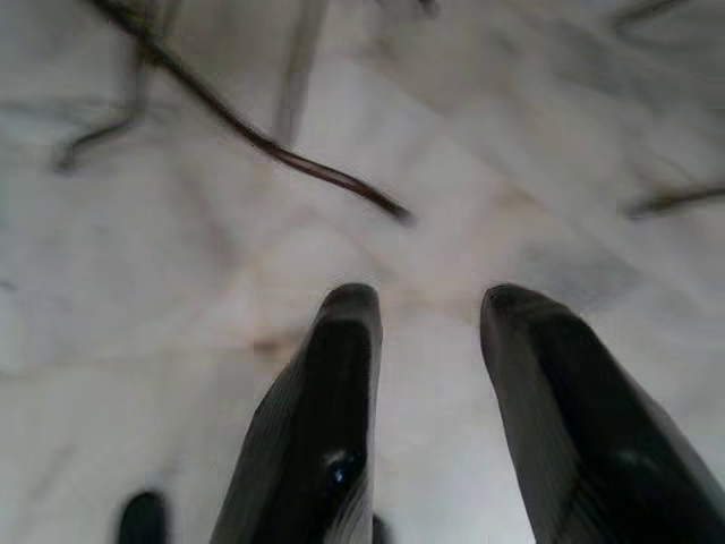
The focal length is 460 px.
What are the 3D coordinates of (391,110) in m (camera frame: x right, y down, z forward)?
(0.056, -0.291, 0.863)

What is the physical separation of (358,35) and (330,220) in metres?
0.41

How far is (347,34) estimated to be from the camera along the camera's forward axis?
0.92m

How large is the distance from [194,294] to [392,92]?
0.52m

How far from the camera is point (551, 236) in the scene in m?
0.79

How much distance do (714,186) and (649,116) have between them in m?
0.17

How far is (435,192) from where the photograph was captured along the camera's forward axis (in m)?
0.82

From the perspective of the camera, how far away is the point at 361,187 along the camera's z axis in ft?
2.37

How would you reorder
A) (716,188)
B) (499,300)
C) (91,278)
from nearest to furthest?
1. (499,300)
2. (716,188)
3. (91,278)

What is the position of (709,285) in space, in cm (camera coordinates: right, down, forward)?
(59.2, 3.5, 77.2)

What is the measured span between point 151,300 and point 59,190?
285mm

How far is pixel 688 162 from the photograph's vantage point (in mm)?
814

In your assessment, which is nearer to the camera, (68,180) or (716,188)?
(716,188)

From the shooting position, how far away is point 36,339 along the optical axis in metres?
0.79

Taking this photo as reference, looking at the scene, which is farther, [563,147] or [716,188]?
[563,147]

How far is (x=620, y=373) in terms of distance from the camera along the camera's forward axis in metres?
0.07

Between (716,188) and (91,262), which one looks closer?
(716,188)

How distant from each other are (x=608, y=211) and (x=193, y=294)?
2.427 ft

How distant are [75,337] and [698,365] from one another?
3.441ft

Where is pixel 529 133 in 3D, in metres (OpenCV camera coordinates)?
(0.309, -0.242, 0.840)

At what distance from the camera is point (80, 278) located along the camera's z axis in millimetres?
807

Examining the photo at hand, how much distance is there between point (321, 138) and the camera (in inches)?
33.44

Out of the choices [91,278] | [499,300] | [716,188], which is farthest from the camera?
[91,278]
